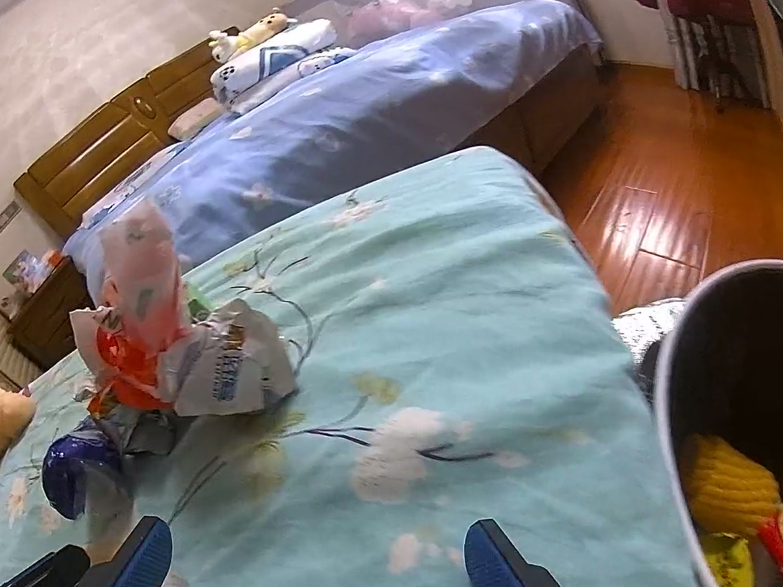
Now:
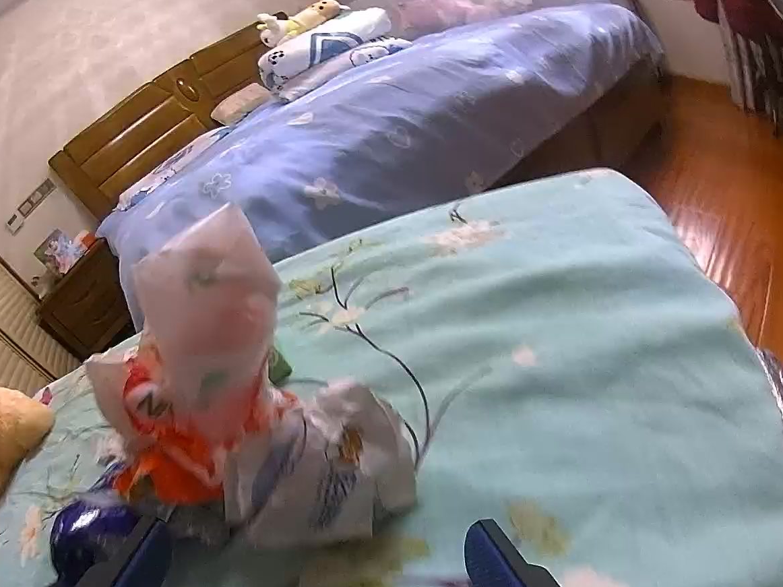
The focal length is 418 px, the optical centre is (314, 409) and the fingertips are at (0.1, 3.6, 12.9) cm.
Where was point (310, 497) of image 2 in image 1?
[211, 373]
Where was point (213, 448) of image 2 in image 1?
[152, 356]
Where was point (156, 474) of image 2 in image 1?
[117, 389]
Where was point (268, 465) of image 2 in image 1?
[186, 358]
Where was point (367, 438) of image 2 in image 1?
[248, 333]
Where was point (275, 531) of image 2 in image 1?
[191, 401]
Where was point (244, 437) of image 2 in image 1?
[172, 345]
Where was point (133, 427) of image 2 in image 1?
[102, 359]
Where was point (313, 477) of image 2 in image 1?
[212, 359]
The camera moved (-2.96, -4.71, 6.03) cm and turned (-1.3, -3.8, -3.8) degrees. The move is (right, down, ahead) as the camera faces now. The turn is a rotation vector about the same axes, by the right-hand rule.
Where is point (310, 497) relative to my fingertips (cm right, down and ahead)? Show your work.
In image 1: (211, 373)
Lens distortion: small
Corrected for the turn = (211, 373) rotated by (1.3, 3.8, 3.8) degrees = (243, 358)
Shift in y = 358 - 497 = -139 px
Pixels from centre = 358 - 409 = -51 px
Depth = (focal length * move down - pixels from centre * move ahead) / shift = (418 * (-4.71) - (-51) * 6.03) / (-139) = (-1968.78 - (-307.53)) / (-139) = -1661.25 / (-139) = 12.0 cm
Right of the camera = (x - centre x) * depth / focal length = (310 - 314) * 12.0 / 418 = -0.1 cm
Down from the camera = (y - centre y) * depth / focal length = (497 - 409) * 12.0 / 418 = 2.5 cm
Offset = (right, down, depth) - fingertips = (-0.1, 2.5, 12.0) - (0.1, 3.6, 12.9) = (-0.2, -1.1, -0.9) cm
Would closing now pinch that exact spot? maybe
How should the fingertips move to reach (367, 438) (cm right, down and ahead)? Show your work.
In image 1: (248, 333)
Lens distortion: small
Corrected for the turn = (248, 333) rotated by (1.3, 3.8, 3.8) degrees = (281, 321)
Shift in y = 321 - 438 = -117 px
Pixels from centre = 321 - 409 = -88 px
Depth = (focal length * move down - pixels from centre * move ahead) / shift = (418 * (-4.71) - (-88) * 6.03) / (-117) = (-1968.78 - (-530.64)) / (-117) = -1438.14 / (-117) = 12.3 cm
Right of the camera = (x - centre x) * depth / focal length = (367 - 314) * 12.3 / 418 = 1.6 cm
Down from the camera = (y - centre y) * depth / focal length = (438 - 409) * 12.3 / 418 = 0.9 cm
Offset = (right, down, depth) - fingertips = (1.6, 0.9, 12.3) - (0.1, 3.6, 12.9) = (1.5, -2.7, -0.6) cm
Would closing now pinch that exact spot? no
